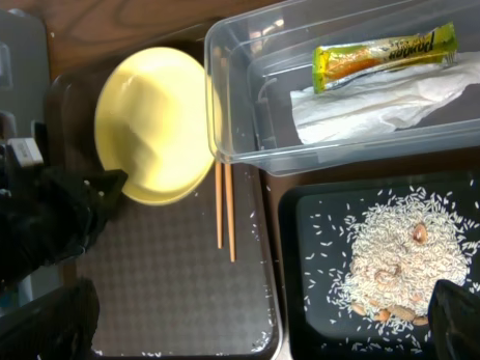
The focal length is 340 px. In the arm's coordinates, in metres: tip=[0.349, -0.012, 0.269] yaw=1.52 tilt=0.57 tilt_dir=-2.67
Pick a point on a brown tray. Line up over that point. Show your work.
Brown tray: pixel (190, 317)
Spot straight below the gripper: (339, 233)
Offset right in the image: about -0.176 m
Offset up in the image: about -0.107 m
Image right, in the arm's axes = (cos(yaw), sin(yaw)) = (cos(1.52), sin(1.52)) = (0.051, 0.999)
Image up, in the arm's axes = (-sin(yaw), cos(yaw)) = (-0.999, 0.051)
Move = offset right * image right + offset up * image up = -0.176 * (0.051, 0.999) + (-0.107) * (-0.999, 0.051) = (0.098, -0.181) m
Goal = tip + move = (0.349, -0.012) + (0.098, -0.181) = (0.447, -0.193) m
Length of the move = sqrt(0.098^2 + (-0.181)^2) = 0.206 m
Lined up before the move (within 0.02 m)? 0.206 >= 0.02, so no
